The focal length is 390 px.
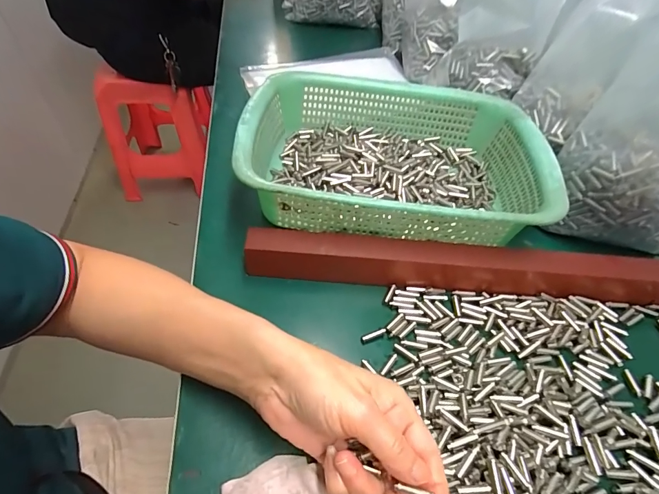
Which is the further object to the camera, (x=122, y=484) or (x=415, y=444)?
(x=122, y=484)

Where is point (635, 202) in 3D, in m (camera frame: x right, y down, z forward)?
(0.266, -0.039, 0.347)

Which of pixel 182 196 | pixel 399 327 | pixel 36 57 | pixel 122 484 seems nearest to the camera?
pixel 399 327

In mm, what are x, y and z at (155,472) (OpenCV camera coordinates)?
(-184, 238, 399)

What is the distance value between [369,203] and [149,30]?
1058 millimetres

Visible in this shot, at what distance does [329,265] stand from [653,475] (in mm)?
263

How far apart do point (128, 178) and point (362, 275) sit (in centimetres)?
136.2

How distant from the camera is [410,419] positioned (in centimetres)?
22.6

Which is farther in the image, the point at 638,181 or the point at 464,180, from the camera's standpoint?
the point at 464,180

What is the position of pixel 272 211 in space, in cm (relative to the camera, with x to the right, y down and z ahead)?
(-5.3, -3.3, 35.5)

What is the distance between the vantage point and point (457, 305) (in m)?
0.342

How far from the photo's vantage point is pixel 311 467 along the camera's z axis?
0.244 meters

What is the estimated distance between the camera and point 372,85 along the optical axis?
0.462 metres

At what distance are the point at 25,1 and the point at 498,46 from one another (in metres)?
1.189

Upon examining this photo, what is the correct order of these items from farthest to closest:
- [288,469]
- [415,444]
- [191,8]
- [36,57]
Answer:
1. [36,57]
2. [191,8]
3. [288,469]
4. [415,444]

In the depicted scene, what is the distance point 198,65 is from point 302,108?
2.697ft

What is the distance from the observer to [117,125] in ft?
4.286

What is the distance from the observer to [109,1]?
1.026 m

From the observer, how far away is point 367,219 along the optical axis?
349 mm

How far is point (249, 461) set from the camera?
248 millimetres

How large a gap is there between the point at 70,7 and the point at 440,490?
1.378m

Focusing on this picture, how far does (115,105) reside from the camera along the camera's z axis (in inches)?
49.16

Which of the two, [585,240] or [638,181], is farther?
[585,240]
